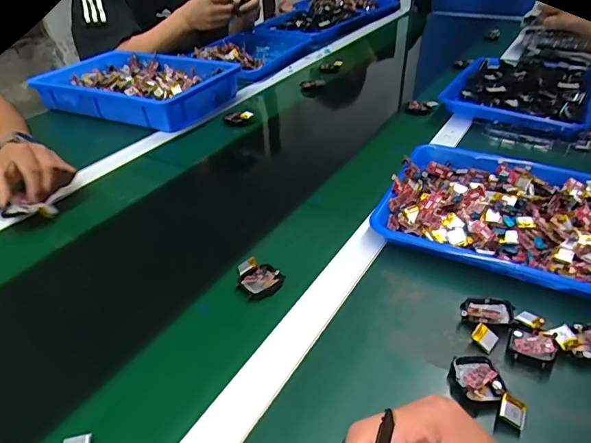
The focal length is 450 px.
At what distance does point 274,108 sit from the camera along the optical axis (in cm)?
258.2

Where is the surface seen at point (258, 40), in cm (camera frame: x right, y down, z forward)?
(-11.0, -54.3, 135.6)

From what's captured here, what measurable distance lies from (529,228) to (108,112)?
738 mm

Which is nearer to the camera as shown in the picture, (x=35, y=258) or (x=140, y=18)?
(x=35, y=258)

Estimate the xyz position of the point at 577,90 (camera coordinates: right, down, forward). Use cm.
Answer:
(51.7, -24.1, 82.7)

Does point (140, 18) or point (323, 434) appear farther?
point (140, 18)

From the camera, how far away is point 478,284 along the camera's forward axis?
0.493 meters

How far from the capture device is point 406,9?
1.581 meters

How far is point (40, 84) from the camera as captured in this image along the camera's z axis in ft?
2.921

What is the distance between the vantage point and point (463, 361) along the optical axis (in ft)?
1.288

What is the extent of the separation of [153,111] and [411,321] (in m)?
0.586

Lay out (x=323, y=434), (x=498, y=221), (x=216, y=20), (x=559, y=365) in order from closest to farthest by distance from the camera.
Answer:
1. (x=323, y=434)
2. (x=559, y=365)
3. (x=498, y=221)
4. (x=216, y=20)

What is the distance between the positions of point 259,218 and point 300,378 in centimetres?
119.8

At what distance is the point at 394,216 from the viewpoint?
56.0 cm

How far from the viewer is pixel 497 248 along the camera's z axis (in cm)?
48.7

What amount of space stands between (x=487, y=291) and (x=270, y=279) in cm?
23.1

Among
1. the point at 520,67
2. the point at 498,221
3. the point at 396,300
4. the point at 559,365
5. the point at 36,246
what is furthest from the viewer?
the point at 520,67

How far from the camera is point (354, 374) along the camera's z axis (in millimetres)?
391

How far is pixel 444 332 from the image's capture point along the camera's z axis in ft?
1.425

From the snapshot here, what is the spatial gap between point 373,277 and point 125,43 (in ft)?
3.123

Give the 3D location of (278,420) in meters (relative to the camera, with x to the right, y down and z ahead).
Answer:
(-0.014, 0.160, 0.364)

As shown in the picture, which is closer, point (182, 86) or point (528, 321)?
point (528, 321)

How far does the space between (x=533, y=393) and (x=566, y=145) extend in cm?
48.6
